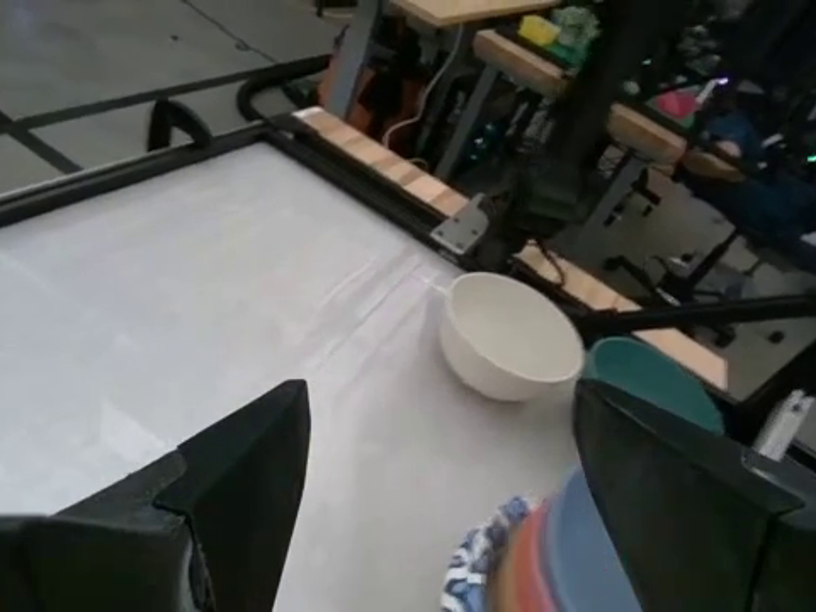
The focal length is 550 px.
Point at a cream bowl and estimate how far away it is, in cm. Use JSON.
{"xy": [510, 334], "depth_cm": 61.8}
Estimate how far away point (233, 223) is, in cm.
64.3
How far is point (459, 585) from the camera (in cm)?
35.1
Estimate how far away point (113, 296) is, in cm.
49.8
